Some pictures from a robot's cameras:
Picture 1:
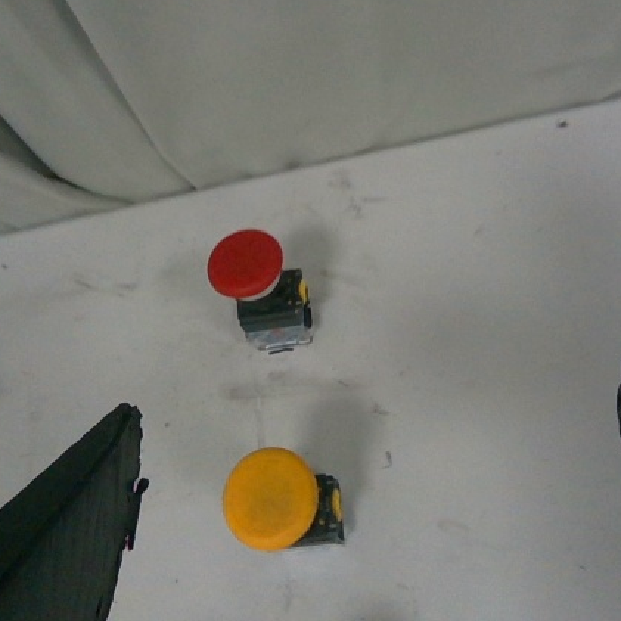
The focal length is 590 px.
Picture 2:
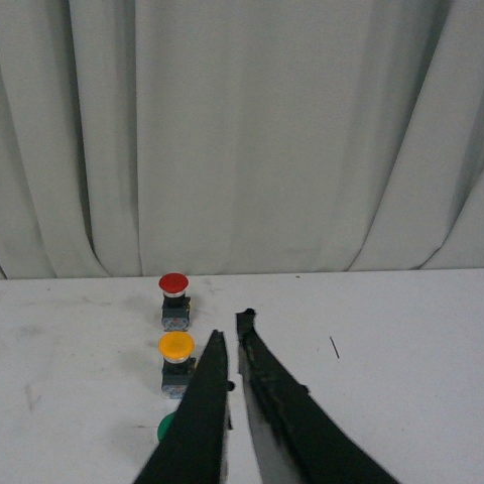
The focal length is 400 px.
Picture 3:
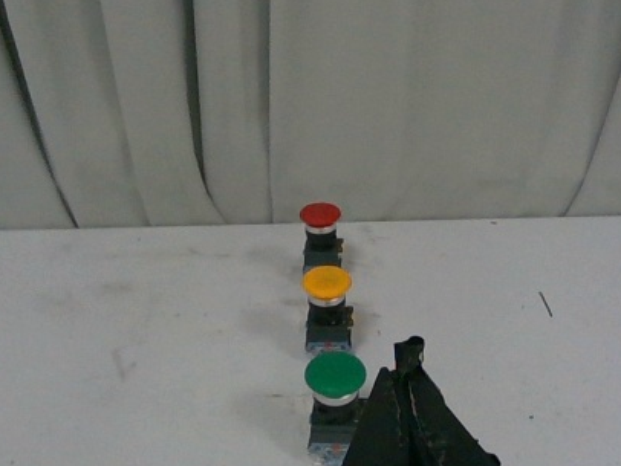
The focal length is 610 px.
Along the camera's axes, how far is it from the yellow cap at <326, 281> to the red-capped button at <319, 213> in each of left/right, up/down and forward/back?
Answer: Left by 0.007 metres; up by 0.057 metres; forward by 0.098 metres.
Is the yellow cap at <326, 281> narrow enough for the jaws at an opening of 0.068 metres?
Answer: Yes.
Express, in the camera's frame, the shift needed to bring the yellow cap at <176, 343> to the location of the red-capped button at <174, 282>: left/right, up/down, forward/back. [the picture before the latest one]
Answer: Left by 0.004 metres; up by 0.055 metres; forward by 0.095 metres.
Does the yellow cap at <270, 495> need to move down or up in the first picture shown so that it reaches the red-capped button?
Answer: Up.
